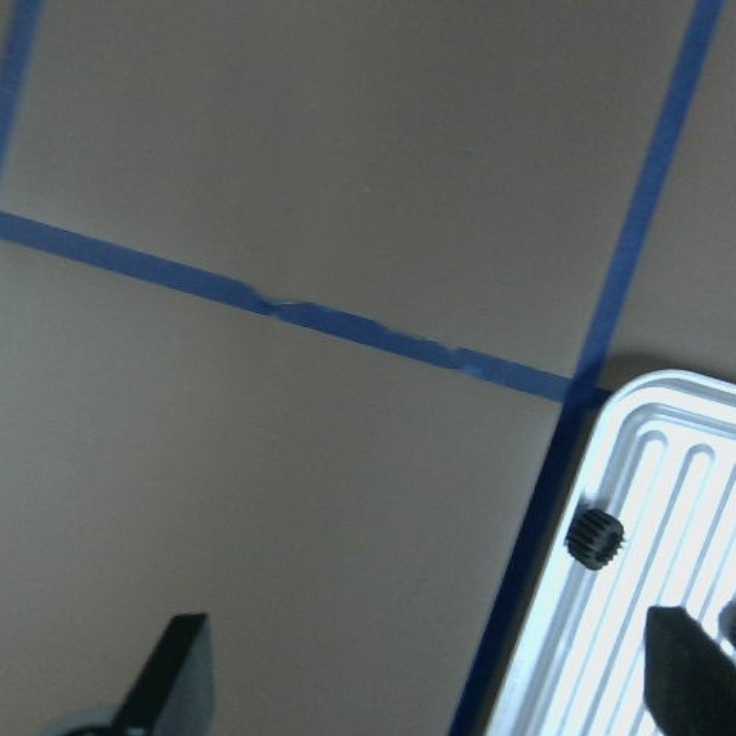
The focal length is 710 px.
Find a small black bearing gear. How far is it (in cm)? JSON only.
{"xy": [593, 538], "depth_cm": 26.9}
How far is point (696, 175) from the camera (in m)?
0.269
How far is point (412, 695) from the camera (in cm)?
29.8
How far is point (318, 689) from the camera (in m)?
0.297
